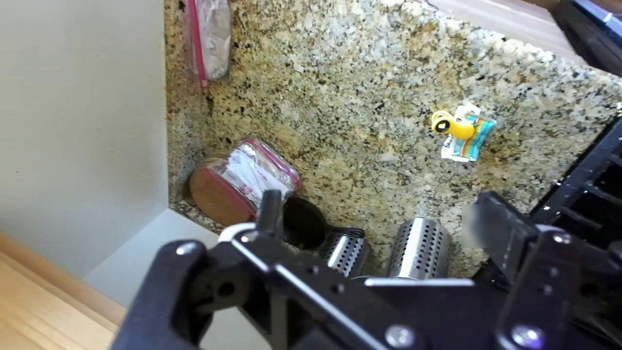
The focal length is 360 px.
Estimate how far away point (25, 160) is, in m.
0.534
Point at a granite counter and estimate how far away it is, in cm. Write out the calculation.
Position in the image: (350, 73)
Edges: (167, 138), (594, 138)
Size in the image = 594 − 167 = 427 px
Actual size ≈ 82.9 cm
Distance from the camera = focal length × actual size ÷ size in the image = 360 × 82.9 ÷ 427 = 69.9 cm
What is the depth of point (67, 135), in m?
0.585
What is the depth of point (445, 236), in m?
0.756
